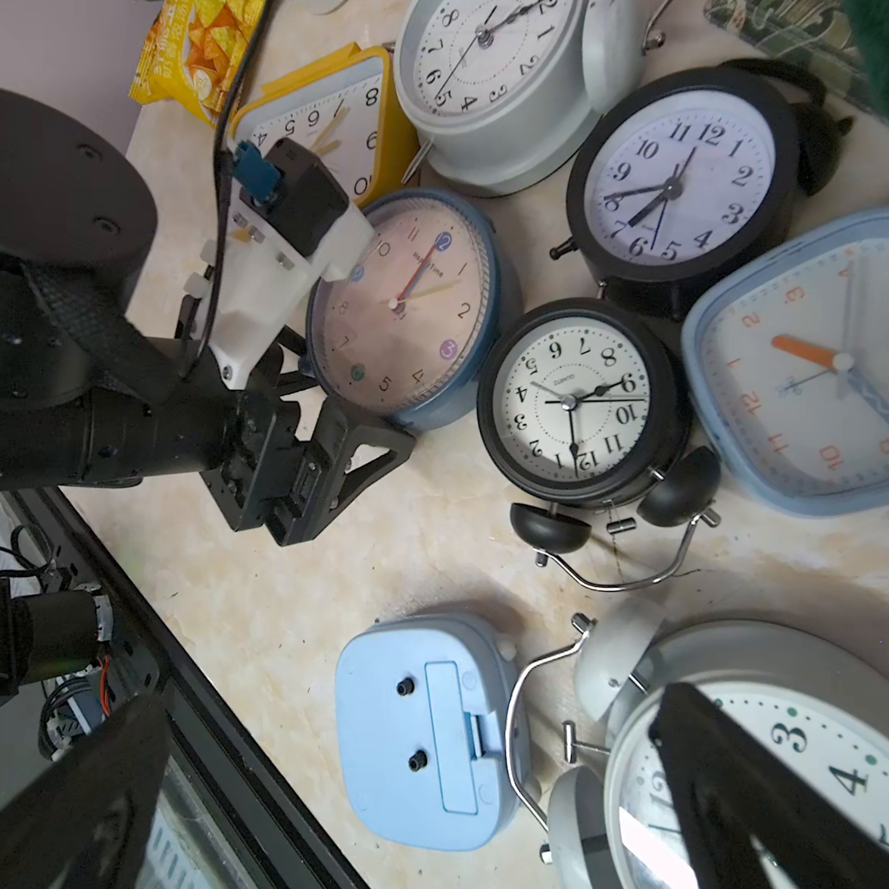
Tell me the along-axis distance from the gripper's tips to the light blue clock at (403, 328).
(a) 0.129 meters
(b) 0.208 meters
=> b
